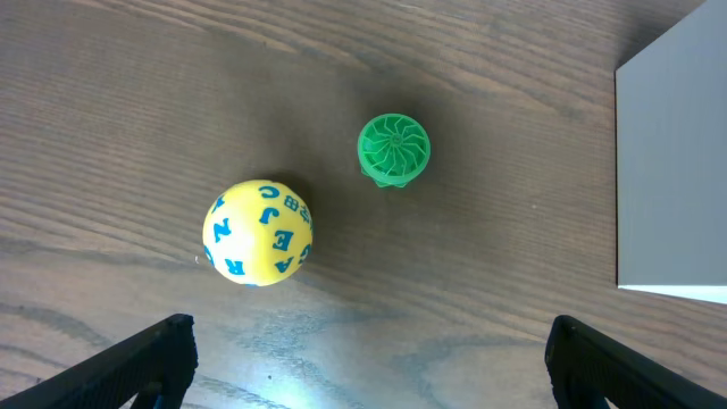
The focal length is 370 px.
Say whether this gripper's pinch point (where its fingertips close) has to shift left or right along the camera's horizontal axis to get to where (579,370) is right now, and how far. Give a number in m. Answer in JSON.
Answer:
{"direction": "right", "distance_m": 0.048}

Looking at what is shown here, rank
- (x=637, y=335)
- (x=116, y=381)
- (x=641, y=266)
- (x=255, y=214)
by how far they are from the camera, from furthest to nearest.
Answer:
(x=637, y=335), (x=641, y=266), (x=255, y=214), (x=116, y=381)

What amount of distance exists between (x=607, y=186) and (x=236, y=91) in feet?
1.00

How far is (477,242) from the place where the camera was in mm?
277

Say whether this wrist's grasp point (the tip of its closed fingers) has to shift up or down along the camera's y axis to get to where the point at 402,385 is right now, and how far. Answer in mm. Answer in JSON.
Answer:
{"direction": "down", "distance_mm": 90}

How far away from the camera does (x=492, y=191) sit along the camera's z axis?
0.29 metres

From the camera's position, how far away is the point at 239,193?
0.21 meters

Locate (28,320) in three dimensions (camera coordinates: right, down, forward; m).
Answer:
(-0.223, 0.076, 0.242)

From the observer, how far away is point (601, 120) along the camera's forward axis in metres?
0.31

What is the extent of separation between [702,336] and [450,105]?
259 mm

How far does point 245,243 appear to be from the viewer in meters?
0.20

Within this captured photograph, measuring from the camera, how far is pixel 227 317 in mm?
252

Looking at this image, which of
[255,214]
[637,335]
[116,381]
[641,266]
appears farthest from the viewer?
[637,335]

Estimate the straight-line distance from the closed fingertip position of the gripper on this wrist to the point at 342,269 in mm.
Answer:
171

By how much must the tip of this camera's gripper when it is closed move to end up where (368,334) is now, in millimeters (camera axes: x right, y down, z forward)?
(2, 56, 162)

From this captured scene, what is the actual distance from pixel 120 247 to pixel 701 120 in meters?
0.39

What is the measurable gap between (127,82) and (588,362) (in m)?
0.34

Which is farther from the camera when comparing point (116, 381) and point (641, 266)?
point (641, 266)

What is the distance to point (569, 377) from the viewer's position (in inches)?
3.34

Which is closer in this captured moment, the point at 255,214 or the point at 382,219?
the point at 255,214

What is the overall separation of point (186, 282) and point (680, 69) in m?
0.36

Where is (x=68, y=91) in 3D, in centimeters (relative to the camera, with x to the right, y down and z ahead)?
(-22.6, -8.7, 27.7)

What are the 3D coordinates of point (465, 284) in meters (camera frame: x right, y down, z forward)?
(0.072, 0.058, 0.269)

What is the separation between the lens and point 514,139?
29.7 centimetres

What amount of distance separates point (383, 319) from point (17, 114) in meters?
0.31

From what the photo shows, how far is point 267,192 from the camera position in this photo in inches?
8.41

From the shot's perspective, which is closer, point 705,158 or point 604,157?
point 705,158
